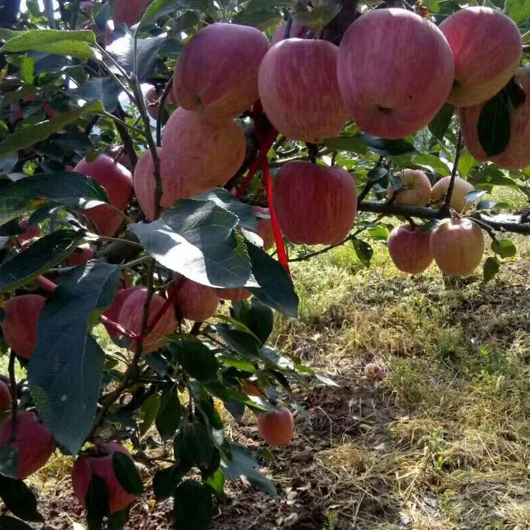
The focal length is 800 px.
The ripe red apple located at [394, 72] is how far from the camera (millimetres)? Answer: 471 mm or so.
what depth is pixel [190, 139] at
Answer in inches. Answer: 22.6 in.
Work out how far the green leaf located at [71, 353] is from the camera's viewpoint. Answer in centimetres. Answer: The green leaf located at [71, 353] sits about 43.5 cm away.
